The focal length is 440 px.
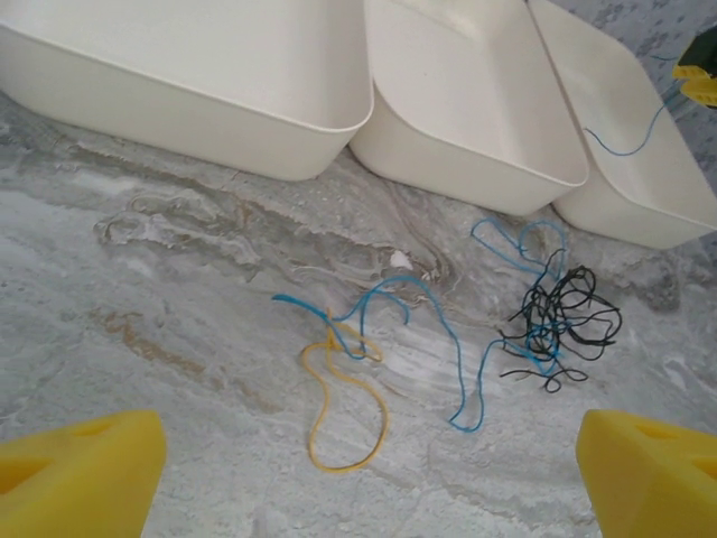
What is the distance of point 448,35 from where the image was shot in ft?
1.956

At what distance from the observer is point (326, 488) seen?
26.6cm

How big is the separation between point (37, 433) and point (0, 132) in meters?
0.187

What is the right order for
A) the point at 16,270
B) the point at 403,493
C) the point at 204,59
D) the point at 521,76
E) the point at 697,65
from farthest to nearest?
the point at 521,76
the point at 697,65
the point at 204,59
the point at 403,493
the point at 16,270

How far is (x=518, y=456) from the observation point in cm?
34.2

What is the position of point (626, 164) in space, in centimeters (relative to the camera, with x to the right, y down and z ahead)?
(40.8, -16.4, 67.5)

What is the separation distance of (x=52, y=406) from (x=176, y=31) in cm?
31.2

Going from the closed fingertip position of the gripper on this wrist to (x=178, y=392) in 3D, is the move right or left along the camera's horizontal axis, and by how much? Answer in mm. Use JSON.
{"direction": "left", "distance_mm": 108}

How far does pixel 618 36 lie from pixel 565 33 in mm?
106

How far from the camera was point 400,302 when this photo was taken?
1.172 ft

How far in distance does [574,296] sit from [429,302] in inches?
7.72

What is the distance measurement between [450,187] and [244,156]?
19.5 centimetres

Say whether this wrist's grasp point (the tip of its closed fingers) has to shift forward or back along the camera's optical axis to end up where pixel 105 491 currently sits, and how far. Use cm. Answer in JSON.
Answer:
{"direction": "back", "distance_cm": 1.7}

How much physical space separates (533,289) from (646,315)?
196 millimetres

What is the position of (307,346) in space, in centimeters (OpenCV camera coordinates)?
(-3.9, 5.3, 30.3)

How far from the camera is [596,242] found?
54.1 centimetres

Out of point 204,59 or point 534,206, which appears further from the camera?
point 534,206

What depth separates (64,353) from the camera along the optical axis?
23.5 centimetres

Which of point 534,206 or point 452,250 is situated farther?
point 534,206

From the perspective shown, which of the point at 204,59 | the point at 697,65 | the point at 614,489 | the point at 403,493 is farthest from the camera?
the point at 697,65

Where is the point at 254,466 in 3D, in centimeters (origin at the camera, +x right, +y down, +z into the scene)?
(-6.3, 11.4, 25.3)

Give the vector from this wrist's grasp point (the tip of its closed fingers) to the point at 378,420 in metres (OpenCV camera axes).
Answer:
(0.008, 0.069, 0.208)

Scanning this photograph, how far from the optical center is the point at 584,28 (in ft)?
2.190

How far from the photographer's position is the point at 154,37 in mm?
359

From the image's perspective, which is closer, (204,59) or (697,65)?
(204,59)

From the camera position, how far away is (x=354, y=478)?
276 mm

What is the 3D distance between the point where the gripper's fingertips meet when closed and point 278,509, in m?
0.193
